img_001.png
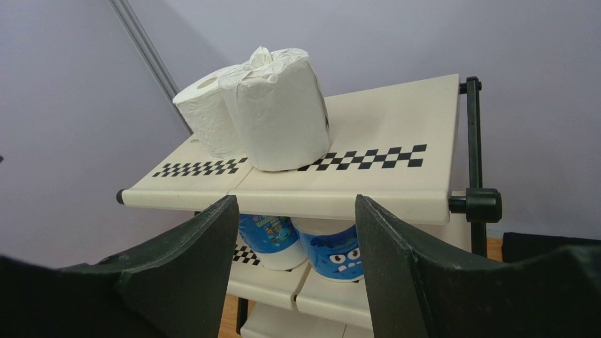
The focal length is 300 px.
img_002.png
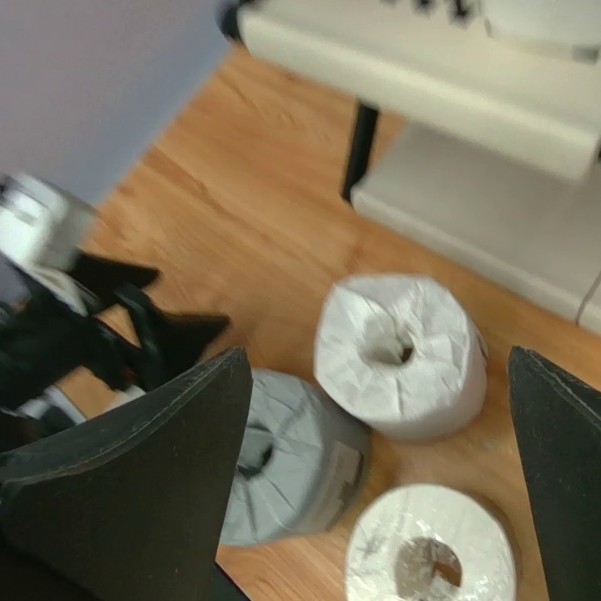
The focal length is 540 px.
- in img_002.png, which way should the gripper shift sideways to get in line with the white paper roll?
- right
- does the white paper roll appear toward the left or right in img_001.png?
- left
